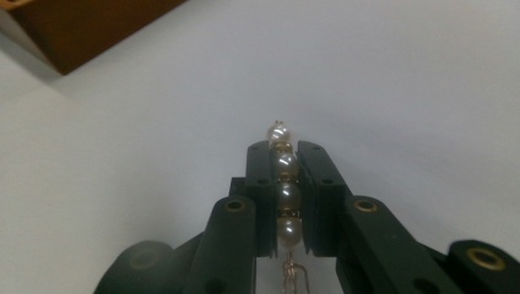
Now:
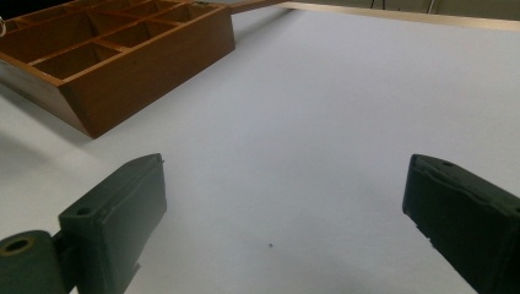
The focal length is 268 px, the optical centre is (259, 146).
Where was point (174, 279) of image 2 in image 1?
[139, 226]
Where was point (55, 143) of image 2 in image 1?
[23, 79]
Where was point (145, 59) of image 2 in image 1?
out of view
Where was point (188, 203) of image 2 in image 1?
[159, 149]
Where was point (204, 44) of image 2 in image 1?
out of view
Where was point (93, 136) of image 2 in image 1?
[63, 72]
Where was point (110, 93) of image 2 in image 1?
[77, 23]
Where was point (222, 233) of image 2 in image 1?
[191, 182]
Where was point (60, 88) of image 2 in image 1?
[11, 13]
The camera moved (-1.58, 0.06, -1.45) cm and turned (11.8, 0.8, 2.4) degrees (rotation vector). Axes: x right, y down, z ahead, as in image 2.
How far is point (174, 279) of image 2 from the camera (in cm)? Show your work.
Same point in image 1: (139, 226)
Lens distortion: small
Corrected for the turn = (139, 226) rotated by (-11.8, -0.8, -2.4) degrees = (128, 298)
Shift in x = 128 - 174 = -46 px
Pixels from centre = 128 - 259 = -131 px
Depth = (focal length · move right - pixels from centre · move ahead) / shift = (268 · (-1.58) - (-131) · (-1.45)) / (-46) = (-423.44 - 189.95) / (-46) = -613.39 / (-46) = 13.3 cm
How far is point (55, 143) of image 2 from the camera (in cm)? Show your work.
Same point in image 1: (23, 79)
Lens distortion: small
Corrected for the turn = (23, 79) rotated by (-11.8, -0.8, -2.4) degrees = (21, 145)
Shift in x = 21 - 55 = -34 px
Pixels from centre = 21 - 259 = -238 px
Depth = (focal length · move right - pixels from centre · move ahead) / shift = (268 · (-1.58) - (-238) · (-1.45)) / (-34) = (-423.44 - 345.1) / (-34) = -768.54 / (-34) = 22.6 cm
